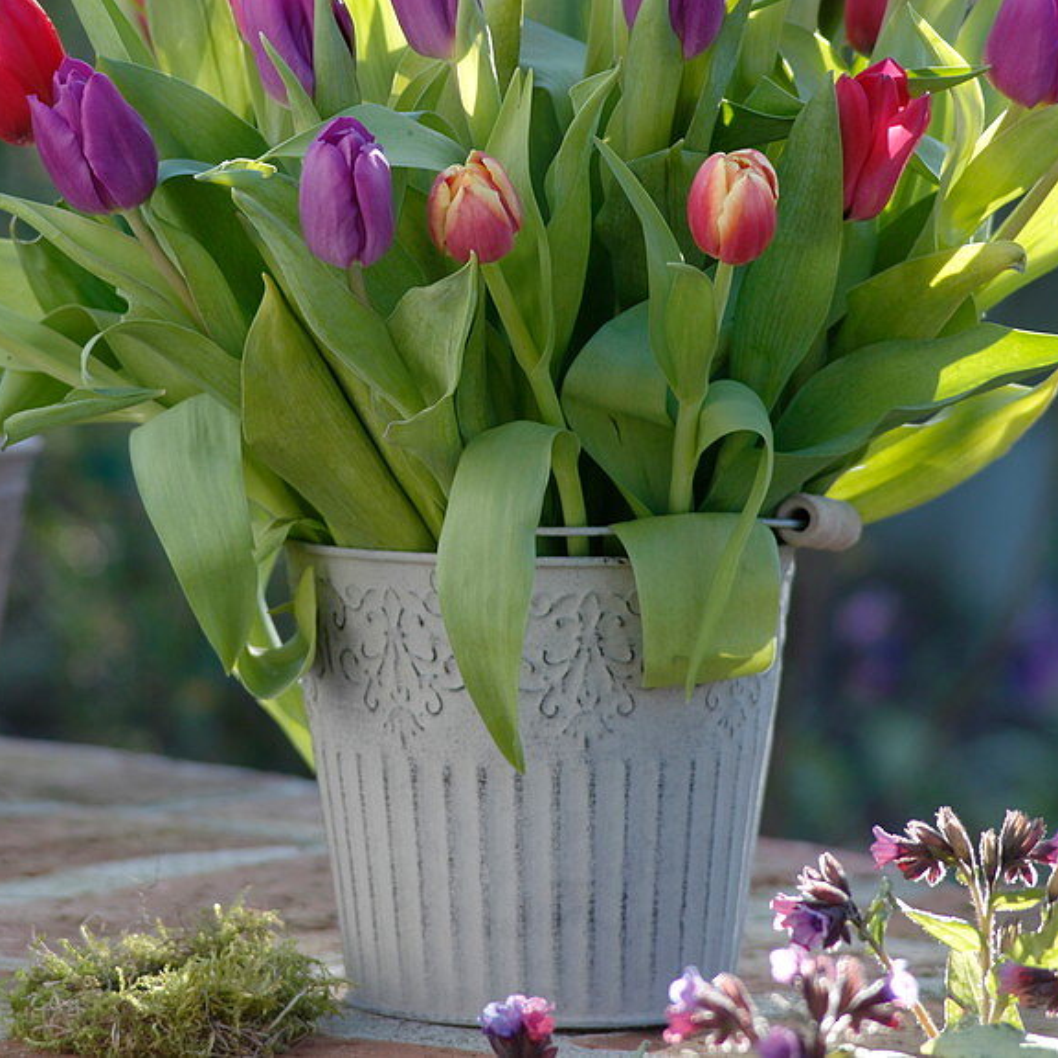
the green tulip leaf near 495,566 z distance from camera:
115.9 cm
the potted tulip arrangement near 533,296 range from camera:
119.8 cm
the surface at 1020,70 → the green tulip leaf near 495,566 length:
23.1 cm
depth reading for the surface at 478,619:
116.0 cm
